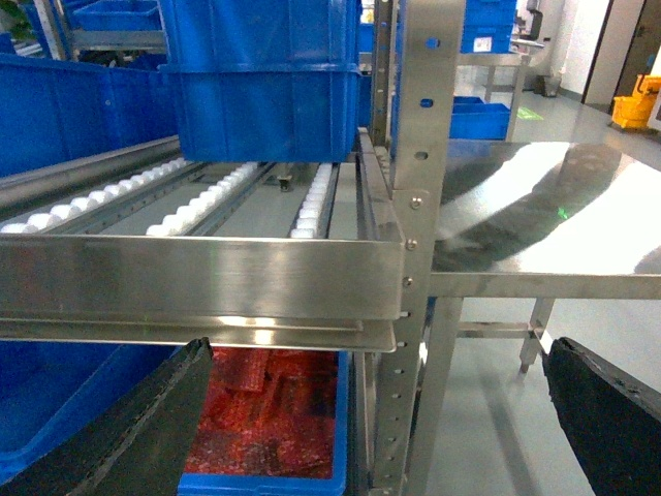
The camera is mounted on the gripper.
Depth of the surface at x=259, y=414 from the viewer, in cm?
77.1 centimeters
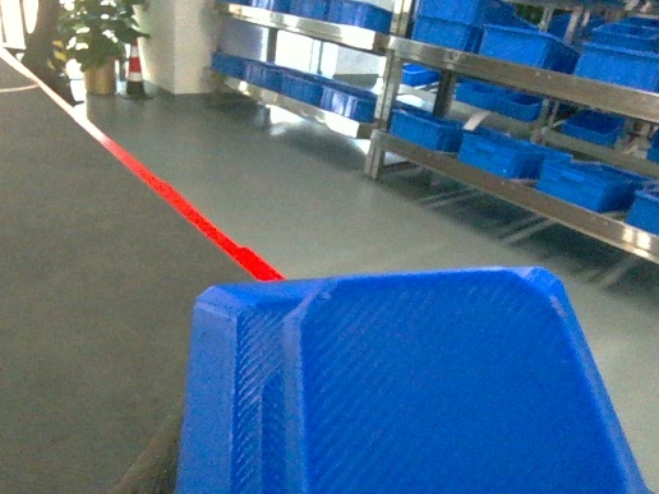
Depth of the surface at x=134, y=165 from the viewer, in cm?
96.7 centimeters
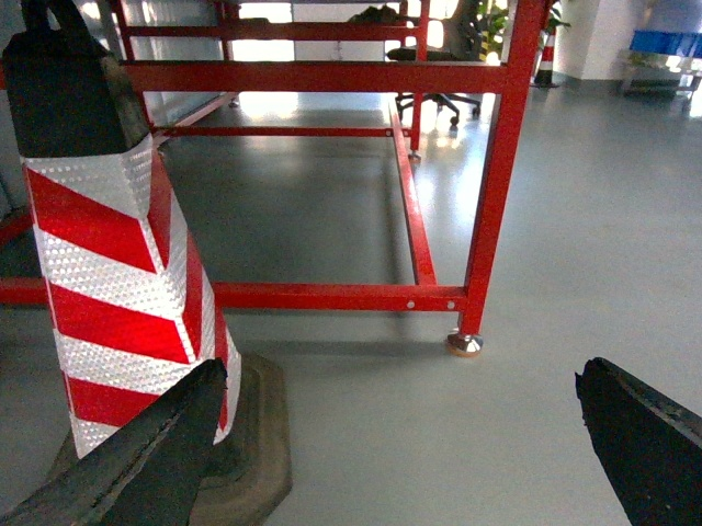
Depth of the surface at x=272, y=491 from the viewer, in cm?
65.2 centimeters
